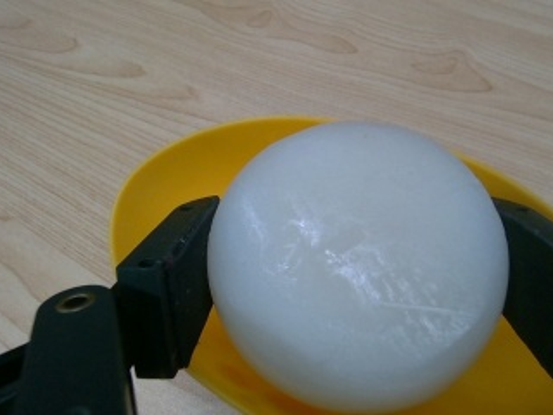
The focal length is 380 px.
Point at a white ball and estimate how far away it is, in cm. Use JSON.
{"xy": [360, 258], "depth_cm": 6.9}
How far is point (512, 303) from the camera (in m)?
0.083
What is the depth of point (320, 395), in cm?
6.6
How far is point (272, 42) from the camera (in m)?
0.197
